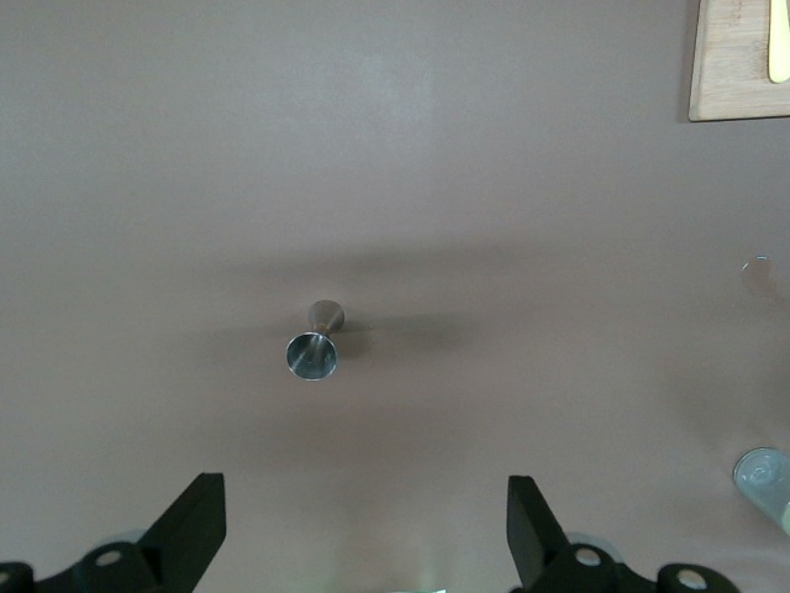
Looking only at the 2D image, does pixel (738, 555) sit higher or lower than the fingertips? lower
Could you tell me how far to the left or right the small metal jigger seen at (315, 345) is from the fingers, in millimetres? 69 to the left
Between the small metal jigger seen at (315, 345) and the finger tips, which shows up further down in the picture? the finger tips
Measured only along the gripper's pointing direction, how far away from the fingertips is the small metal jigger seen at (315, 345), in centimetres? 28.8
